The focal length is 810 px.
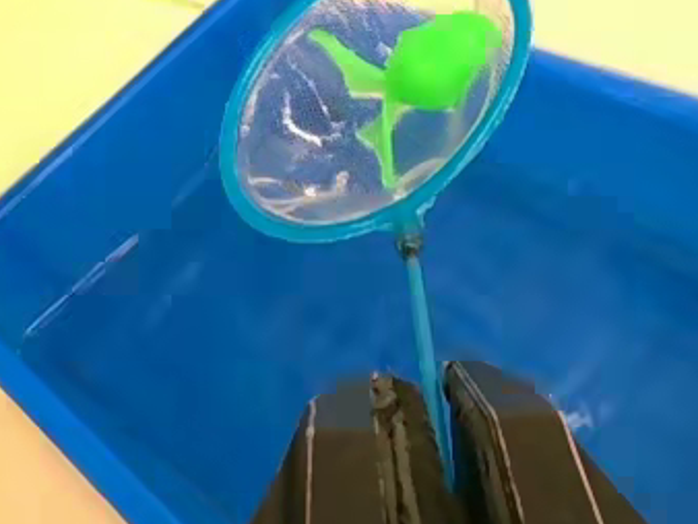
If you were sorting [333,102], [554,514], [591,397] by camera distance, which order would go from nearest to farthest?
[554,514] → [333,102] → [591,397]

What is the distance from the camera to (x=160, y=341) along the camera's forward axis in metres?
0.33

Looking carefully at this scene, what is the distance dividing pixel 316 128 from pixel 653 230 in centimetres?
15.3

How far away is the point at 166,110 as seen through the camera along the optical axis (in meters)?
0.34

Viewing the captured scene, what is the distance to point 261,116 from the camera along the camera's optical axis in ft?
0.61

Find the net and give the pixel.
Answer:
(374, 89)

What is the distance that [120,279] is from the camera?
1.149ft

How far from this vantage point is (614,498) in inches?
2.58

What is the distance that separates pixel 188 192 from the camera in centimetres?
36.5

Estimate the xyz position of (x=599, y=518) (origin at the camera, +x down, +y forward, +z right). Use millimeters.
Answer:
(21, 63, 20)

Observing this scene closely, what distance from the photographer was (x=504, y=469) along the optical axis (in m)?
0.07

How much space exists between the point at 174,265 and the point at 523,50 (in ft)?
0.71

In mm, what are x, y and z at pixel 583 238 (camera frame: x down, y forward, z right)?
(-8, 290, 85)

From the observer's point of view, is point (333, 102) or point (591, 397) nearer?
point (333, 102)

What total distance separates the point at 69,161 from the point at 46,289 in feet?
0.18

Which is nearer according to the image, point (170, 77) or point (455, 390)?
point (455, 390)

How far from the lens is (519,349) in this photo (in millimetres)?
272

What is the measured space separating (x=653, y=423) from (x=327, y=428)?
0.643 feet
